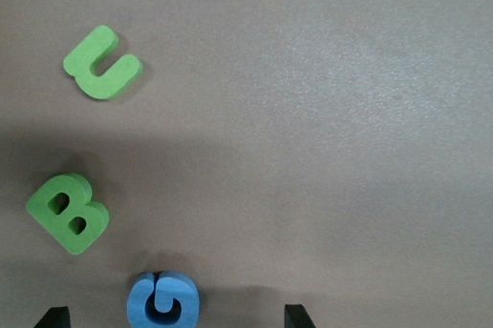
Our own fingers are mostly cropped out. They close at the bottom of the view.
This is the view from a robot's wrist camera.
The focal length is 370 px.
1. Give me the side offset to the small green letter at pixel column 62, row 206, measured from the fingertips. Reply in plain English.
About 2 inches to the left.
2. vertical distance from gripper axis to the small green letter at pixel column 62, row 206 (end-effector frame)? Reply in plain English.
Jog 2 inches up.
